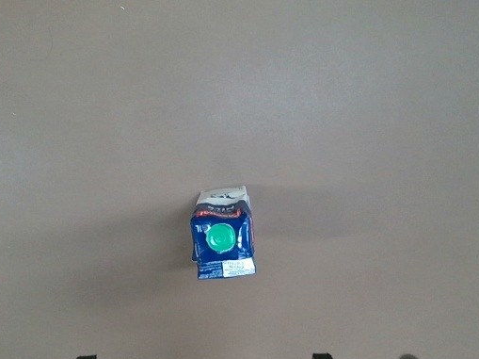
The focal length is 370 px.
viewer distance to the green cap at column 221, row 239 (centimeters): 41.4
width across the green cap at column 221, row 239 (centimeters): 3.3
